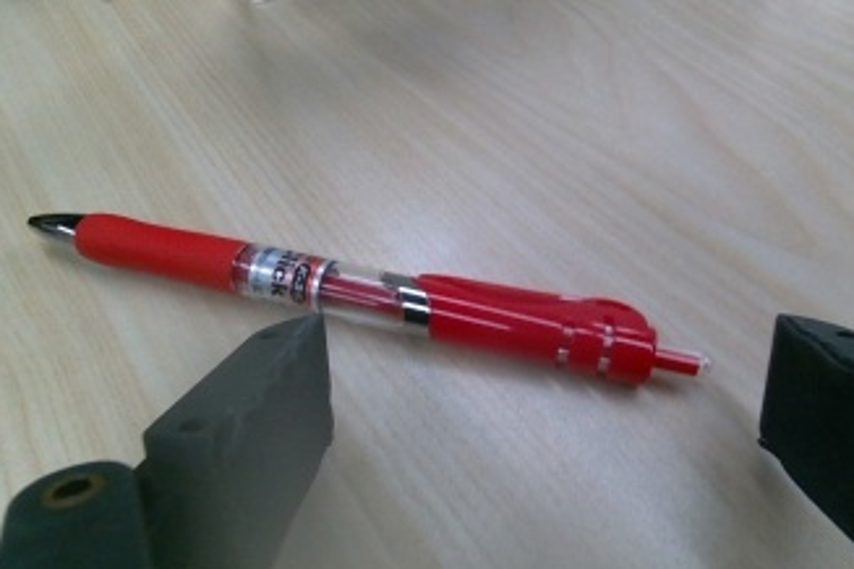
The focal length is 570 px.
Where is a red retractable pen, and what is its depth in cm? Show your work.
Pixel: (374, 296)
Edge pixels: (63, 214), (704, 363)
Size in pixels = √((704 - 63)² + (363 - 214)²) = 658 px
True size ≈ 14.0 cm
Depth = focal length · true size / size in pixels = 570 · 14.0 / 658 = 12.1 cm
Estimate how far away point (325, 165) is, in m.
0.143
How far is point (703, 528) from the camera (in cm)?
9.9
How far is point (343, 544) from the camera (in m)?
0.099
